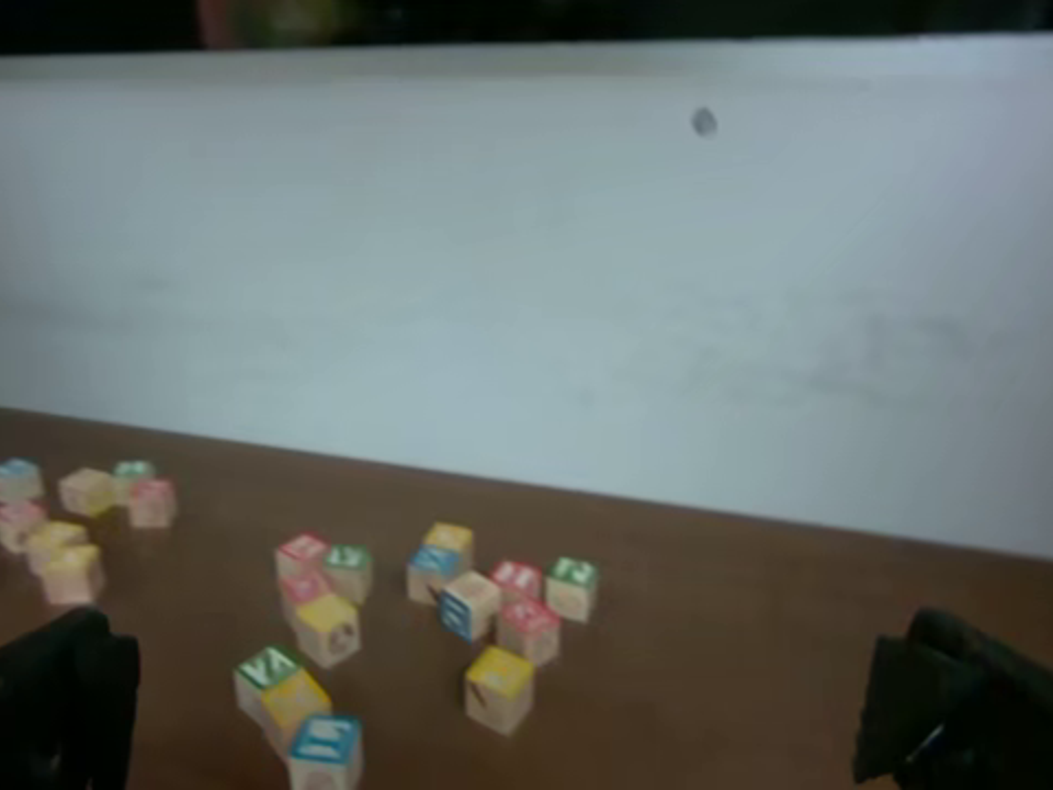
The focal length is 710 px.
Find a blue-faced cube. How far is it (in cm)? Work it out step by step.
Pixel: (323, 758)
Edges: (290, 751), (360, 751)
Span in pixels = 360 - 290 = 70 px
True span: about 3.6 cm
Depth = focal length * true span / span in pixels = 710 * 3.6 / 70 = 36.5 cm
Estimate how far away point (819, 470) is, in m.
0.617
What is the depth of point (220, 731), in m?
0.416
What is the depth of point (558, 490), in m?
0.684
